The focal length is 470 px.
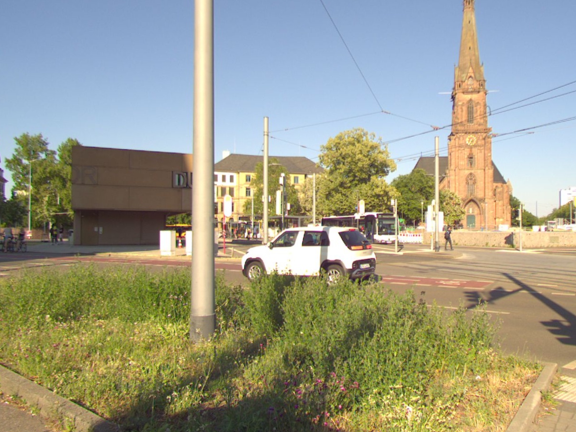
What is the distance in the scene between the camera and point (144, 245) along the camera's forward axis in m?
42.5

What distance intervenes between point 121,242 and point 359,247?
34413mm

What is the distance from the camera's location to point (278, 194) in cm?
2821

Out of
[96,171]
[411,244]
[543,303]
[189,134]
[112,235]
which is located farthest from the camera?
[411,244]

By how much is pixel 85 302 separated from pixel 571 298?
10.0 m

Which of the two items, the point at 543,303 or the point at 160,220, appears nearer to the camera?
the point at 543,303

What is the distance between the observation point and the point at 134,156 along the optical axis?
3908 cm

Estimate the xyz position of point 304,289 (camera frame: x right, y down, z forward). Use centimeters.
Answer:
(25, 106, 701)

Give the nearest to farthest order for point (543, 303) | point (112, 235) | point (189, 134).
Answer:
point (189, 134), point (543, 303), point (112, 235)

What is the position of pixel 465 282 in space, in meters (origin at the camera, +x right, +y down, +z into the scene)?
(5.12, 1.87, 13.23)

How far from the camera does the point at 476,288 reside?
39.0 feet

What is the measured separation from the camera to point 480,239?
139 ft

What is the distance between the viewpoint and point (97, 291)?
8843 mm

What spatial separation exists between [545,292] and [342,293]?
4.97 meters

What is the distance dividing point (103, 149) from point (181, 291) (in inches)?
1340

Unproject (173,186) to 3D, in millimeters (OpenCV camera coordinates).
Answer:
(-9367, -2364, 39997)

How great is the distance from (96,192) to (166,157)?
234 inches

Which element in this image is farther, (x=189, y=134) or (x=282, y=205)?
(x=282, y=205)

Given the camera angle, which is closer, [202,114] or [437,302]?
[202,114]

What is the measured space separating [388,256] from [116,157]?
3153cm

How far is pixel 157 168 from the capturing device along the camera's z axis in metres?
39.6

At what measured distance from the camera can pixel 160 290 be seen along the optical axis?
722 centimetres

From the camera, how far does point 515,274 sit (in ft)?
51.7
